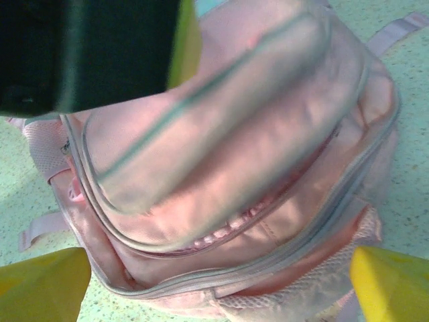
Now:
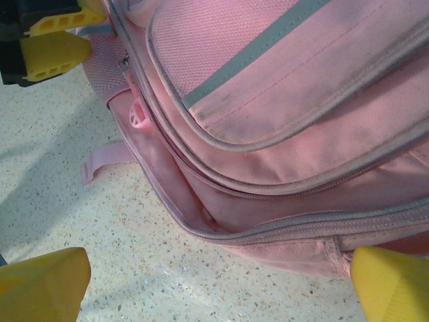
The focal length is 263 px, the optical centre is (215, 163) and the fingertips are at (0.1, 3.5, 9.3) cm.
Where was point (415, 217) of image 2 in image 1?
[252, 271]
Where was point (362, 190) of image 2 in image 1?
[232, 251]
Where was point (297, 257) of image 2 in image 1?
[189, 305]
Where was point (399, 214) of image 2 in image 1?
[243, 270]
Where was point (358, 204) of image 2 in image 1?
[226, 262]
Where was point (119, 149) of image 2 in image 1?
[58, 218]
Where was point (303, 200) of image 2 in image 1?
[195, 261]
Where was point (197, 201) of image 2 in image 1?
[120, 264]
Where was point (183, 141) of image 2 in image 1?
[103, 211]
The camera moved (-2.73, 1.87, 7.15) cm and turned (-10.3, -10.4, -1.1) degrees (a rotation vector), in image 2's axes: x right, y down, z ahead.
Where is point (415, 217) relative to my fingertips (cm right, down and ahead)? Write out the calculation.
Same point in image 1: (252, 271)
Lens distortion: small
Without the rotation = (252, 271) rotated by (10.3, 10.4, 1.1) degrees = (297, 223)
Shift in x = 297 − 415 = -118 px
Pixels from centre = 297 − 215 = 82 px
Depth = (focal length × move right − pixels from centre × move ahead) / shift = (263 × (-2.73) − 82 × 7.15) / (-118) = (-717.99 − 586.3) / (-118) = -1304.29 / (-118) = 11.1 cm
Right of the camera = (x − centre x) × depth / focal length = (415 − 215) × 11.1 / 263 = 8.4 cm
Down from the camera = (y − centre y) × depth / focal length = (217 − 163) × 11.1 / 263 = 2.3 cm
Offset = (right, down, depth) − fingertips = (8.4, 2.3, 11.1) − (0.1, 3.5, 9.3) = (8.3, -1.2, 1.8) cm
If I closed now, would that point be between the fingertips? no
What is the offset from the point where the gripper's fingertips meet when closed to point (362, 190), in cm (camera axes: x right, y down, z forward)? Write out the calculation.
Same point in image 1: (232, 251)
Lens distortion: small
Without the rotation = (232, 251) rotated by (10.3, 10.4, 1.1) degrees = (278, 203)
Shift in x = 278 − 362 = -84 px
Pixels from centre = 278 − 215 = 63 px
Depth = (focal length × move right − pixels from centre × move ahead) / shift = (263 × (-2.73) − 63 × 7.15) / (-84) = (-717.99 − 450.45) / (-84) = -1168.44 / (-84) = 13.9 cm
Right of the camera = (x − centre x) × depth / focal length = (362 − 215) × 13.9 / 263 = 7.8 cm
Down from the camera = (y − centre y) × depth / focal length = (190 − 163) × 13.9 / 263 = 1.4 cm
Offset = (right, down, depth) − fingertips = (7.8, 1.4, 13.9) − (0.1, 3.5, 9.3) = (7.7, -2.1, 4.6) cm
If I closed now, would that point be between the fingertips? no
